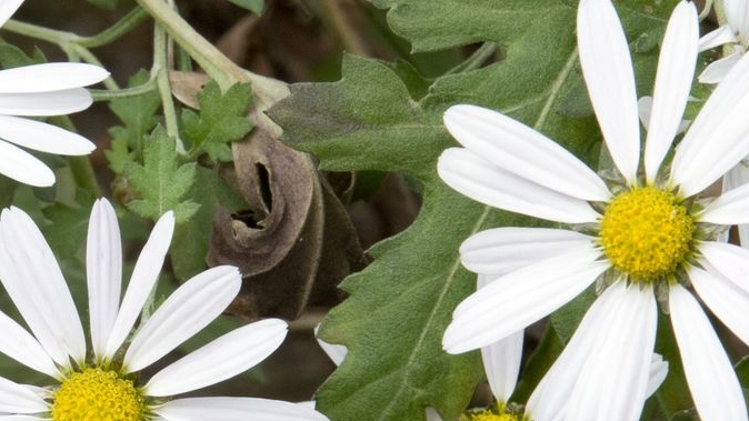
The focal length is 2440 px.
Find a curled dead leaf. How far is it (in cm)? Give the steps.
Position in the image: (282, 228)
Endpoints: (259, 119), (300, 313)
Size in pixels = sqrt((300 - 259)^2 + (313 - 119)^2) = 198 px
Actual size: about 2.6 cm
Depth = focal length * actual size / size in pixels = 2440 * 2.6 / 198 = 32.0 cm
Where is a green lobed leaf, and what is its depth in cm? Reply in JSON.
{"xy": [412, 144], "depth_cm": 30.8}
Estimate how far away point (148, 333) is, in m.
0.306
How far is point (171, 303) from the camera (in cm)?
30.1
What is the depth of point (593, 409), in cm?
28.8
